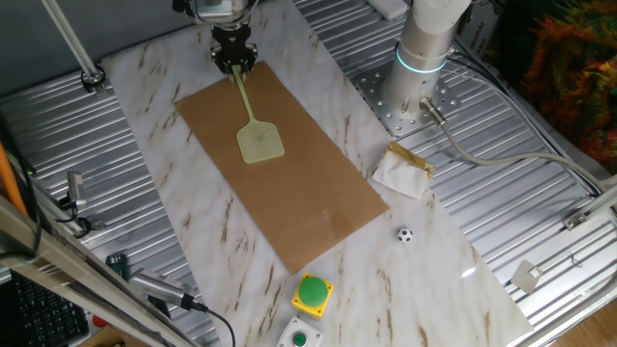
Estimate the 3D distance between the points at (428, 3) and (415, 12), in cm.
4.7
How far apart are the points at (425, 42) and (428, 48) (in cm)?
1.8
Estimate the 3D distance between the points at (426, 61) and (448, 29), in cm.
10.1
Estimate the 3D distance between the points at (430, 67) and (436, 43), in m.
0.081
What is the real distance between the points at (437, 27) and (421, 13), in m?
0.047
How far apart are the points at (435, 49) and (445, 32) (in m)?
0.053
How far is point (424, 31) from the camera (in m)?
0.981
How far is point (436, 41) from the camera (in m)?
0.999
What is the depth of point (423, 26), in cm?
97.1
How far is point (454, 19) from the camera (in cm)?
93.9
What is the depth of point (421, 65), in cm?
106.6
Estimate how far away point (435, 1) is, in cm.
90.4
